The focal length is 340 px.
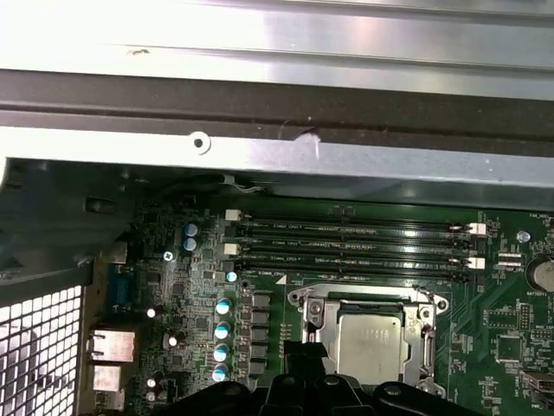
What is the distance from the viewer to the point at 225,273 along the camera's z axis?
0.705 ft

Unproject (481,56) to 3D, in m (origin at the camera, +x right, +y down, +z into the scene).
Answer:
(0.153, -0.117, 0.254)

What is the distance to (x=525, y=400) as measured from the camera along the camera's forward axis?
0.216 m

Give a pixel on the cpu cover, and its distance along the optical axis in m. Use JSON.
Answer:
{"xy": [360, 306], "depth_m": 0.214}

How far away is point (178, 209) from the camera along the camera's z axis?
22.0 cm

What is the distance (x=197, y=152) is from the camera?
0.072 metres

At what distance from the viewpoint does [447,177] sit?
7.2 centimetres

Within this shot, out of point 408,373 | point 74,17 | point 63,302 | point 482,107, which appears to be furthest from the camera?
point 74,17

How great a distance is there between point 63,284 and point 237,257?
0.093m

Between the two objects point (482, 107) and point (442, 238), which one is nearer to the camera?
point (482, 107)

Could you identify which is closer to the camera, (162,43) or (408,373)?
(408,373)

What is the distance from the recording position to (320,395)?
101 mm

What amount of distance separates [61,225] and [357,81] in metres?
0.218

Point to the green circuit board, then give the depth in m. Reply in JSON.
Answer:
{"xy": [502, 347], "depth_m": 0.218}

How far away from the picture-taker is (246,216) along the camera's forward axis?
212 mm

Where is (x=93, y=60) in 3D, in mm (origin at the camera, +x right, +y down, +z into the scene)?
(-136, -113, 252)

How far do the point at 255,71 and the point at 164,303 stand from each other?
0.177 metres

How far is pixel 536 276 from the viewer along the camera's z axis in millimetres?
214
